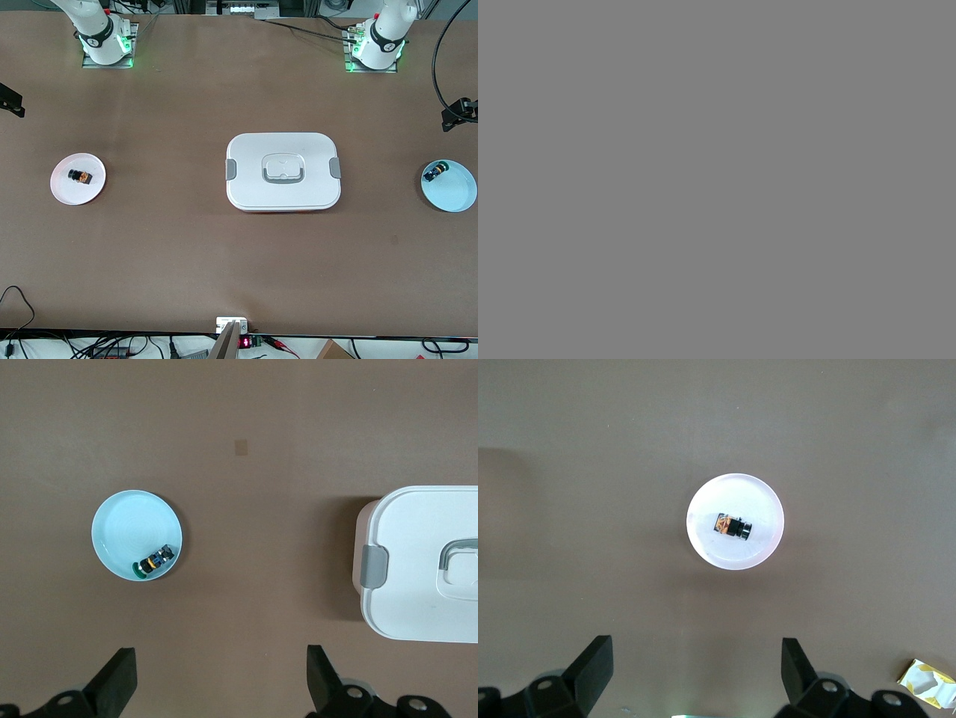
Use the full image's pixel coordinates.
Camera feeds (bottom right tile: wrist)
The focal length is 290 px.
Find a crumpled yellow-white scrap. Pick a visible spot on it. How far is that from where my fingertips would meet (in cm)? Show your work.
Where the fingertips would meet: pixel (700, 645), depth ~ 16.4 cm
Crumpled yellow-white scrap: pixel (926, 682), depth ~ 61.3 cm
Forward = object depth - fingertip depth = 61.3 - 16.4 = 44.9 cm
Right of the fingertips ~ 45.5 cm
Down from the fingertips ~ 24.6 cm
Distance = sqrt(forward**2 + right**2 + down**2) = sqrt(44.9**2 + 45.5**2 + 24.6**2) = 68.5 cm
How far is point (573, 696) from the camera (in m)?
0.112
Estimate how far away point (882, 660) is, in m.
0.622
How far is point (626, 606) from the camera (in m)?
0.603
